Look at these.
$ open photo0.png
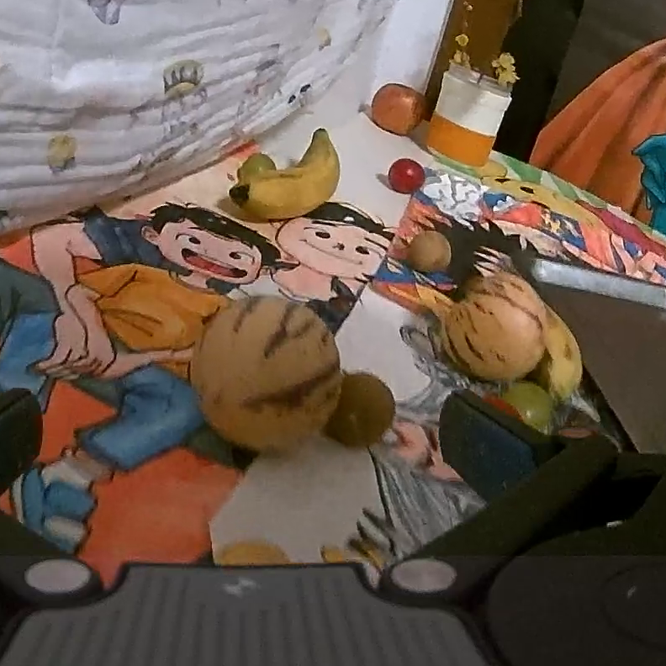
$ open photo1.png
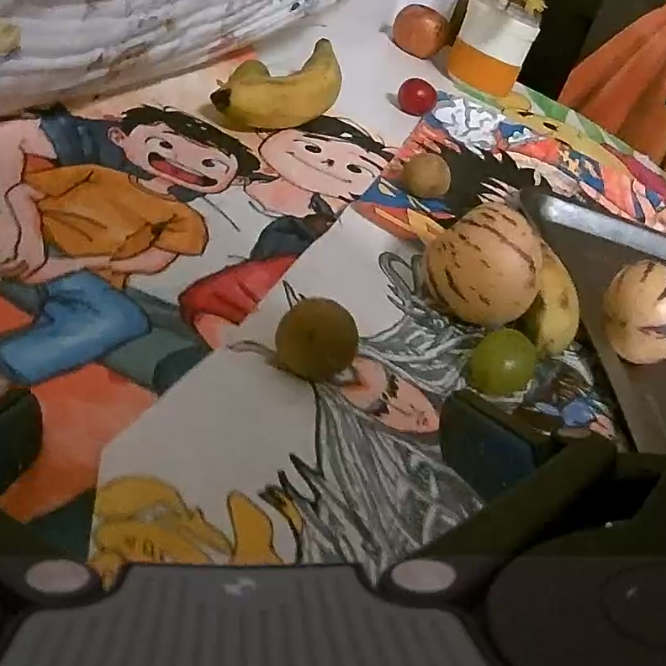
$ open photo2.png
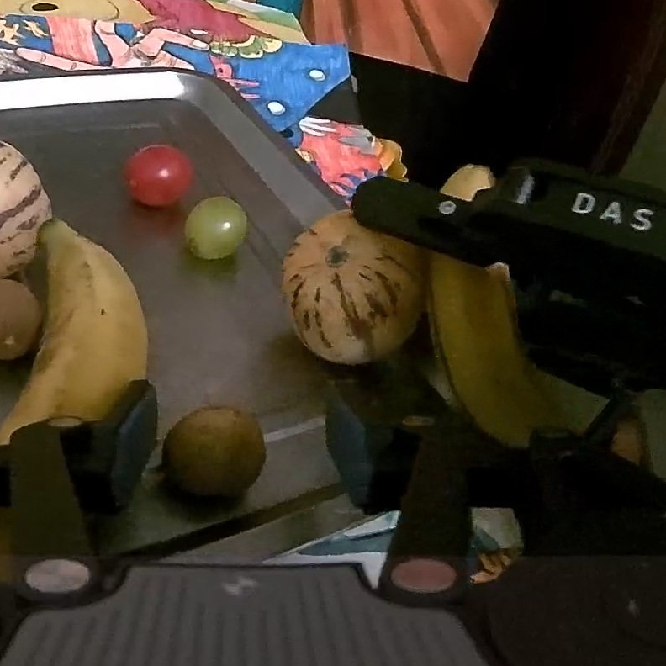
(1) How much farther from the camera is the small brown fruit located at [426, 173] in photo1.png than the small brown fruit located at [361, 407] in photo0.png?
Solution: 12.7 cm
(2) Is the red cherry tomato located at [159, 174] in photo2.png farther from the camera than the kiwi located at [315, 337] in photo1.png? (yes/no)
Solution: yes
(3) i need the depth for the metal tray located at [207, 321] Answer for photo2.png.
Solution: 23.9 cm
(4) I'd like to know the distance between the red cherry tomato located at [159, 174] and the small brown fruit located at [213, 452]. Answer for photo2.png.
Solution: 14.7 cm
